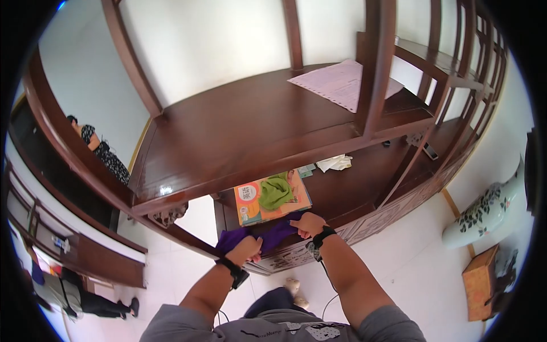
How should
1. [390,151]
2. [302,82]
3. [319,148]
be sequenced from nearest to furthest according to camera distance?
[319,148] → [302,82] → [390,151]

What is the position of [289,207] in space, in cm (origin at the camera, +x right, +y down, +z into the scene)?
(6.6, 12.2, 60.5)

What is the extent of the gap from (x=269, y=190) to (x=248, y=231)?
0.540 feet

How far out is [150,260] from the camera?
142.2cm

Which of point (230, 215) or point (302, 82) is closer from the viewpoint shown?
point (302, 82)

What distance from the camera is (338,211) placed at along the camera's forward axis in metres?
0.728

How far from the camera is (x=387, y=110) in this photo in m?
0.246

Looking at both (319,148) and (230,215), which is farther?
(230,215)

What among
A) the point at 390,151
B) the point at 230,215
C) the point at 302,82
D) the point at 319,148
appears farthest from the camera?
the point at 390,151

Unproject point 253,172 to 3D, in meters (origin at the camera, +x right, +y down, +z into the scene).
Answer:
(-0.021, -0.001, 0.215)

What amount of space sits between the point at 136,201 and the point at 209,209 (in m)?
0.490

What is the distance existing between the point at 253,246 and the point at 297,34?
0.582m

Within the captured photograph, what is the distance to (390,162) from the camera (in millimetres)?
728

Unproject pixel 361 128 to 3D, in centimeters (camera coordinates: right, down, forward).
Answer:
(12.2, -6.0, 20.7)

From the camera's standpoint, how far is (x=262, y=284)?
121.6 centimetres

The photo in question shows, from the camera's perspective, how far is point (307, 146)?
223 millimetres

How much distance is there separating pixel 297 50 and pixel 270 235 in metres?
0.552

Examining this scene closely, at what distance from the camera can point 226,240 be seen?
55.2 centimetres

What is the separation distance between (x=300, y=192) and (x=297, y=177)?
0.228 ft

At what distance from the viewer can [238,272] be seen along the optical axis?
419 millimetres

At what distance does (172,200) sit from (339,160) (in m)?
0.625

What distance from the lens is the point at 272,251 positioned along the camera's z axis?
54.2cm
